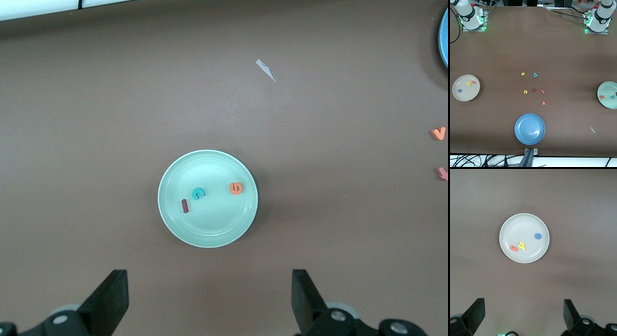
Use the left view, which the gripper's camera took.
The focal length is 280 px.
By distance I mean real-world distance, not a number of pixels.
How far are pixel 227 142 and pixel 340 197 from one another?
0.845 feet

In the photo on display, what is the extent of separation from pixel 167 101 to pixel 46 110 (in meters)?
0.250

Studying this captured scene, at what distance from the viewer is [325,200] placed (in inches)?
22.25

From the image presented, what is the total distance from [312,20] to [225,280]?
55.3 cm

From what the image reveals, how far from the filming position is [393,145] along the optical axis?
0.545m

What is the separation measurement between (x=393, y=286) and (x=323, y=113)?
15.67 inches

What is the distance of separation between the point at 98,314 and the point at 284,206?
19.20 inches

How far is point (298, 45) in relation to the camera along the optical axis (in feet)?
1.750

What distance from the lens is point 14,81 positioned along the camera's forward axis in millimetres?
567

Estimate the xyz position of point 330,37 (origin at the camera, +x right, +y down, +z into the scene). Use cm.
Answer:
(20.3, -25.0, 52.9)

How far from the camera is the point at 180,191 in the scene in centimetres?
57.1

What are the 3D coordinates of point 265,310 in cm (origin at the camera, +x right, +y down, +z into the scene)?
(9.0, 31.0, 59.8)

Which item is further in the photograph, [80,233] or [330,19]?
[80,233]

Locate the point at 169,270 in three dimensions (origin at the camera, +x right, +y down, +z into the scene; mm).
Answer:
(-118, 222, 598)

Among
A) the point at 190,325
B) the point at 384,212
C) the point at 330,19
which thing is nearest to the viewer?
the point at 330,19

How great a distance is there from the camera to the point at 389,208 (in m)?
0.561

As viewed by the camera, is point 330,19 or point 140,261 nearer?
point 330,19

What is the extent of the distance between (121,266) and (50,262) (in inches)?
6.24

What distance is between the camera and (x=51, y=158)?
581mm

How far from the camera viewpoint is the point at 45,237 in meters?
0.602

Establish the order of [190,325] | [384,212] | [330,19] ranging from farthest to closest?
1. [190,325]
2. [384,212]
3. [330,19]

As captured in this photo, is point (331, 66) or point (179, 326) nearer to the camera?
point (331, 66)

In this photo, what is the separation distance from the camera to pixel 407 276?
576 millimetres
